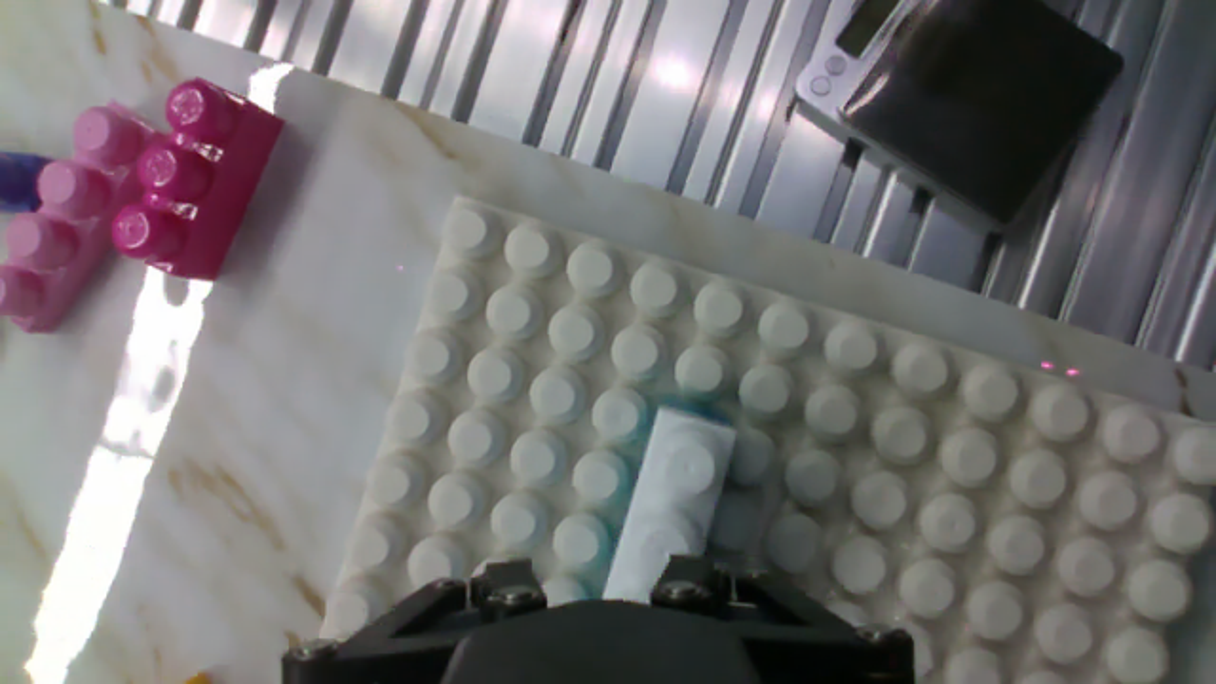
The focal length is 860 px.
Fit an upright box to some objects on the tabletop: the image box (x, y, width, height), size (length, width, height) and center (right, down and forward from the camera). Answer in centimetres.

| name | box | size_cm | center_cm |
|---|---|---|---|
| magenta toy brick | [112, 78, 171, 201] | [9.2, 3.3, 5.8] | [-20.2, -7.9, 43.2] |

